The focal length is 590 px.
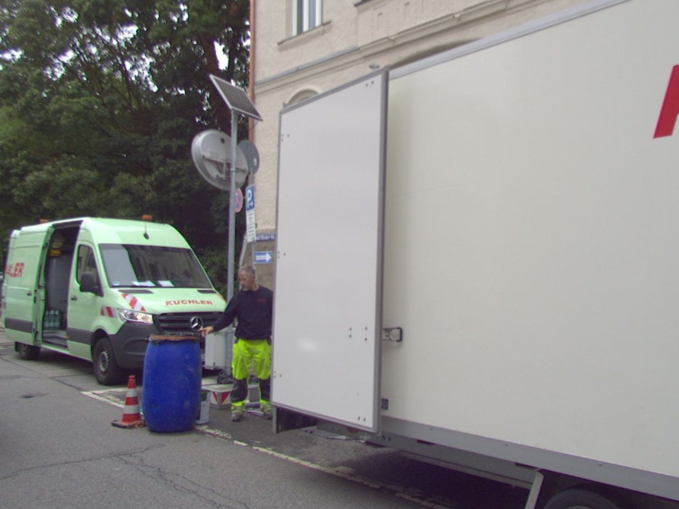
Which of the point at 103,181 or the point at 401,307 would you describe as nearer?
the point at 401,307

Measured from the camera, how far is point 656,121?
2.63 m

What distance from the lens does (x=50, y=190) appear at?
2300 centimetres

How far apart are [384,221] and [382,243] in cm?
13

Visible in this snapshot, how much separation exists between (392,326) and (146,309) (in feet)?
18.5

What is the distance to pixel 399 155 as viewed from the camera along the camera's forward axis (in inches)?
149

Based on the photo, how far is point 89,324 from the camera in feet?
29.6

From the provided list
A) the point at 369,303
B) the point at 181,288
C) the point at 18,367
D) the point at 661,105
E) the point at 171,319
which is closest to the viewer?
the point at 661,105

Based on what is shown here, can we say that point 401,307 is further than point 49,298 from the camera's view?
No

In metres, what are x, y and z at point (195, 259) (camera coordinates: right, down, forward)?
(-2.49, 0.09, 10.28)

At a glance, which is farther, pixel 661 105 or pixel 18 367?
pixel 18 367

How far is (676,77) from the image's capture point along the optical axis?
2.58m

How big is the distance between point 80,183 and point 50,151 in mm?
3787

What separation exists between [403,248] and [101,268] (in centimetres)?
665

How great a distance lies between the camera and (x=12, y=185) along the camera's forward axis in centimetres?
2382

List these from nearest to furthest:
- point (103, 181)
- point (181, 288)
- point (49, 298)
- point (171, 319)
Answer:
point (171, 319) < point (181, 288) < point (49, 298) < point (103, 181)

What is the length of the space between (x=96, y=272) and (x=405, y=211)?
21.8ft

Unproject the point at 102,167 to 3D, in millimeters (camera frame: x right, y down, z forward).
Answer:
(-10193, -3635, 25650)

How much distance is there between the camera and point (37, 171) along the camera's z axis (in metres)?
24.4

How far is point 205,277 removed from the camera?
10.1 metres

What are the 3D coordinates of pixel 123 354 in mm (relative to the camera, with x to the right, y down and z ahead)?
(-3011, 1365, 8269)

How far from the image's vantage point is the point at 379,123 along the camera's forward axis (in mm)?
3752

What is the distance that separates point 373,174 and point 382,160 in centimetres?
10
